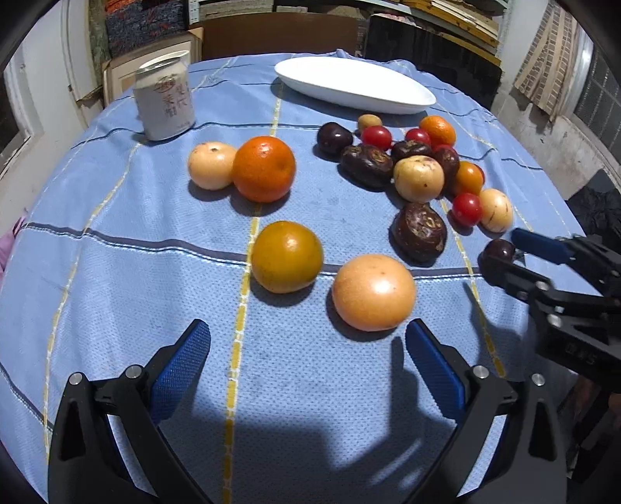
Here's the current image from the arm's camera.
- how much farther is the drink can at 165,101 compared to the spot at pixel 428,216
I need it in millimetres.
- ~29 mm.
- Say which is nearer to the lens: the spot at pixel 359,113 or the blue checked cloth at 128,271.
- The blue checked cloth at 128,271.
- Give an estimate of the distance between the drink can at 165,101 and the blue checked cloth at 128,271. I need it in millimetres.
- ~174 mm.
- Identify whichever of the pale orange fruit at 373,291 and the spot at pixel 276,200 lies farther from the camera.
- The spot at pixel 276,200.
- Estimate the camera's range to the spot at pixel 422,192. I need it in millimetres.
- ~159 mm.
